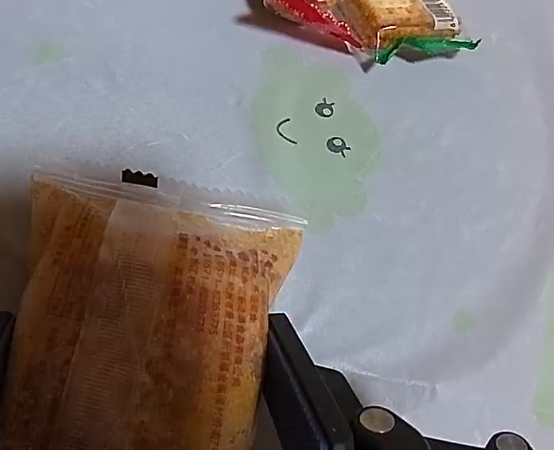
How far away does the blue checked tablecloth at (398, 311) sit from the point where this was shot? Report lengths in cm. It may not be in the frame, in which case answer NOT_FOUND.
NOT_FOUND
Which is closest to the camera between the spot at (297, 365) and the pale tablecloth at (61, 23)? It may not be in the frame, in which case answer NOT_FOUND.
spot at (297, 365)
